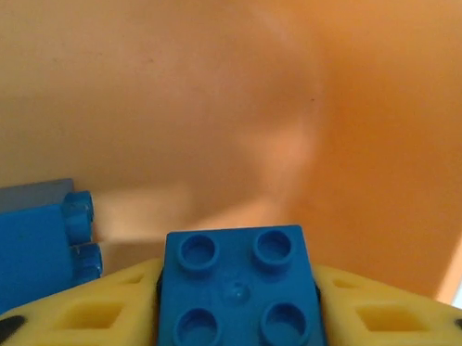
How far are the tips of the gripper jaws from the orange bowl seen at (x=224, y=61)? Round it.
7 centimeters.

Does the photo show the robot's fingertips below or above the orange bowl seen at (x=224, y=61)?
Below.

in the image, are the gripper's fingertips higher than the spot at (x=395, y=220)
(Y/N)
N.

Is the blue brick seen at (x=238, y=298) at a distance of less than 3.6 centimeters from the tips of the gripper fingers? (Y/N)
Y.

